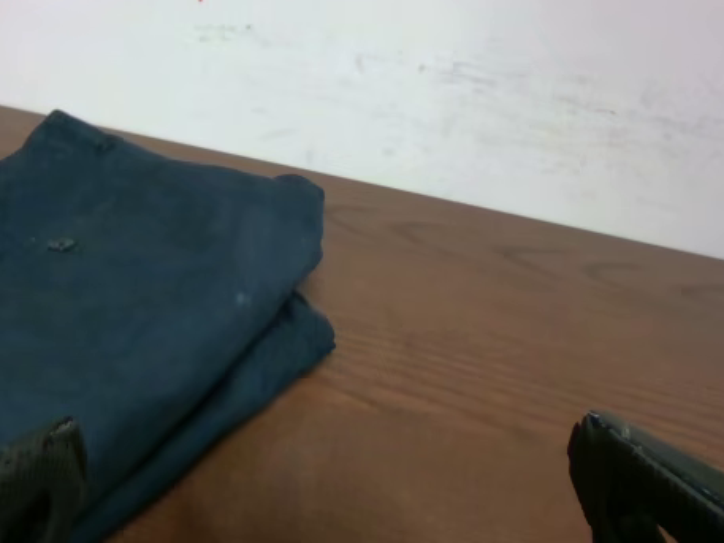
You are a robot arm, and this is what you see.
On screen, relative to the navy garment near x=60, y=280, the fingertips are lower.
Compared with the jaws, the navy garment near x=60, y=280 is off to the left.
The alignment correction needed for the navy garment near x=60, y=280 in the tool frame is 5.4 inches to the left and 2.1 inches down.
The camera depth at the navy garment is 10.3 inches.
